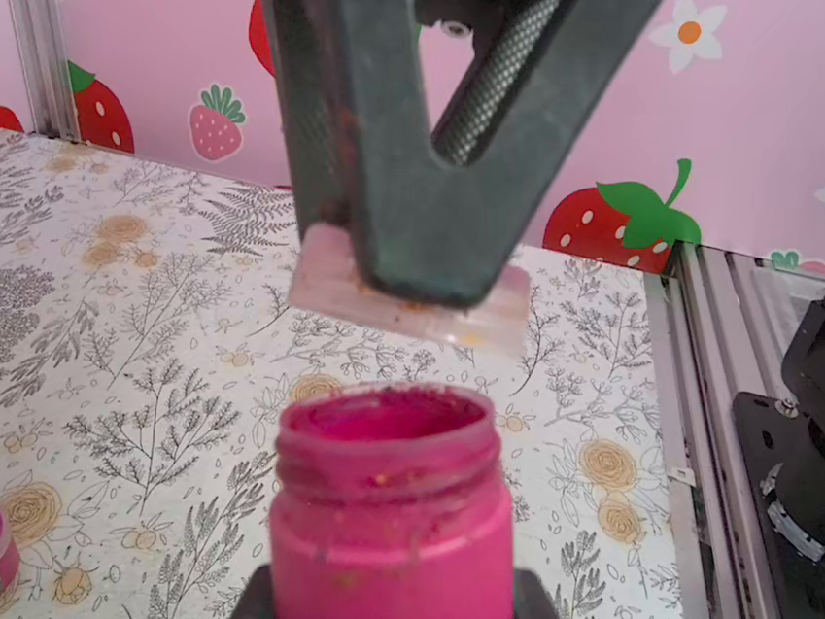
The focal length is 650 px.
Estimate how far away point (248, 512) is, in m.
0.368
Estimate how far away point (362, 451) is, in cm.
7.1
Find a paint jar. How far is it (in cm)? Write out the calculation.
Location: (389, 513)
Endpoints: (272, 570), (513, 559)
Apparent size = sqrt((513 - 272)**2 + (570 - 559)**2) = 241 px
Physical size ~ 2.7 cm
Distance from the camera = focal length * physical size / apparent size = 650 * 2.7 / 241 = 7.3 cm
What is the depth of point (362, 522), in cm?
7.0
